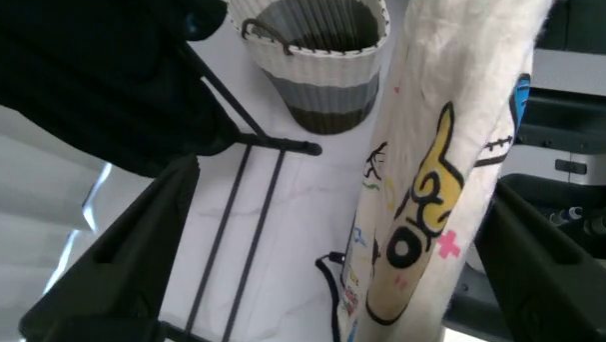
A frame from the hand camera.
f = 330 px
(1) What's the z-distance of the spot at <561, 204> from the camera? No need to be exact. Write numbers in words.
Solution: Three hundred forty millimetres
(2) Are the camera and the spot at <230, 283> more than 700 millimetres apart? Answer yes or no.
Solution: Yes
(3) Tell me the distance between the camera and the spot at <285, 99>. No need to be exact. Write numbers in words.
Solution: One thousand thirty-six millimetres
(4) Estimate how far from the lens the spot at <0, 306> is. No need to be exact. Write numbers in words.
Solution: One thousand one hundred sixty-four millimetres
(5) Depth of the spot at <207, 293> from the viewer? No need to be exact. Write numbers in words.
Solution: One thousand ninety-one millimetres
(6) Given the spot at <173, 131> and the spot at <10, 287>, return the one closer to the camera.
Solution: The spot at <173, 131>
